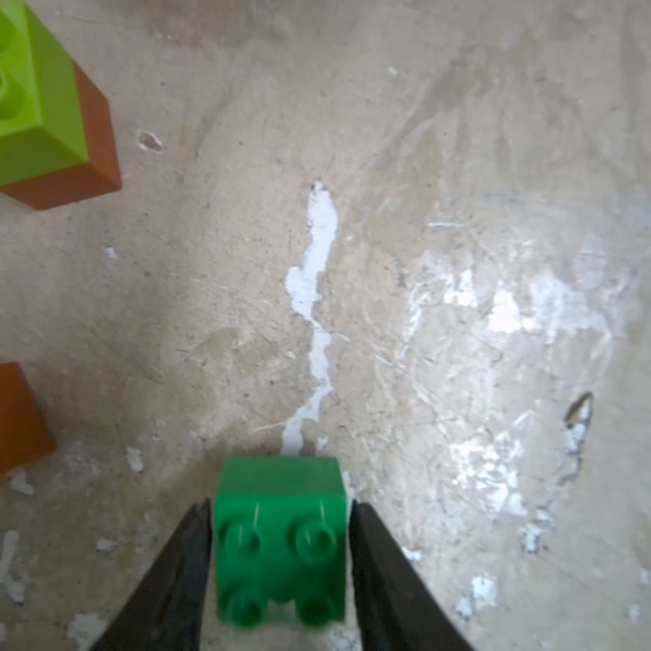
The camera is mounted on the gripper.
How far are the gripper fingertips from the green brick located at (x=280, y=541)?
1.1 cm

